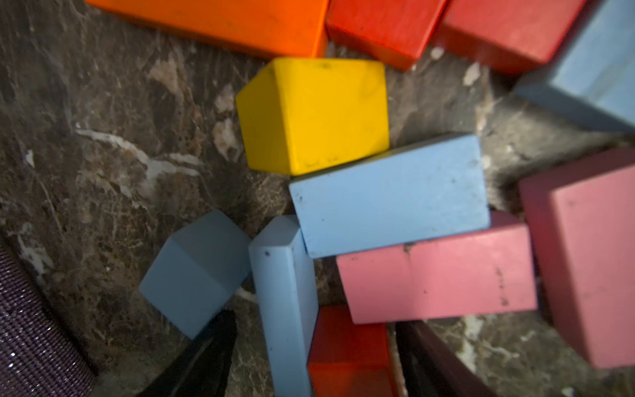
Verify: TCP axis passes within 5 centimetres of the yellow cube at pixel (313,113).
no
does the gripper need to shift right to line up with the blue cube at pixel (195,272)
no
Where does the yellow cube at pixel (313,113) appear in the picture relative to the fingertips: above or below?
above
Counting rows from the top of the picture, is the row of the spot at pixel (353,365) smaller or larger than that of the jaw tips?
larger
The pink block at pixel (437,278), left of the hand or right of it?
right
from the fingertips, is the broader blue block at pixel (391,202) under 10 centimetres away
yes
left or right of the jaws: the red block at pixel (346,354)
right
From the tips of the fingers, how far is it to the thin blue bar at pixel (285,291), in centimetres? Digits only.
3.2
